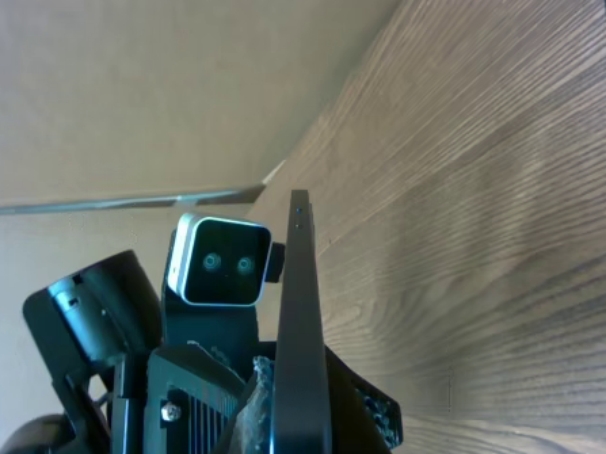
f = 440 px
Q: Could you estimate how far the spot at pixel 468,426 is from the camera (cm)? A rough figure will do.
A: ~37 cm
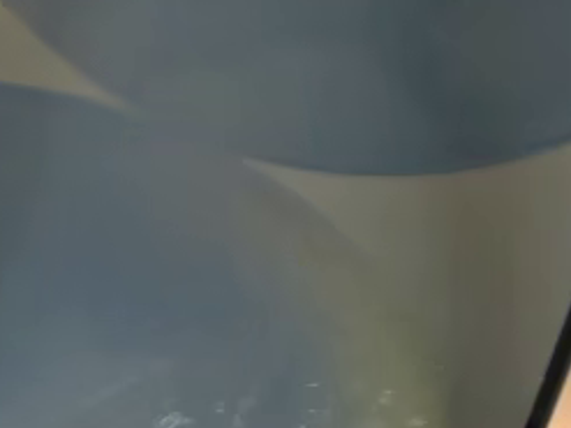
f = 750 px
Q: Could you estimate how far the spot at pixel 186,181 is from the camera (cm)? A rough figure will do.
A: ~7 cm
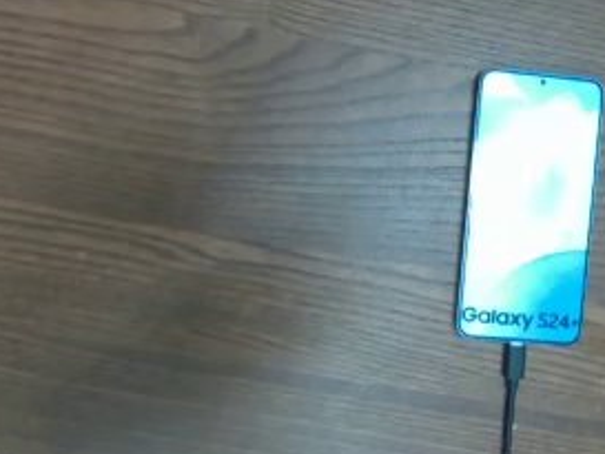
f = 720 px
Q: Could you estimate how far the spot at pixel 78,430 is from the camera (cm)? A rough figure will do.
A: ~42 cm
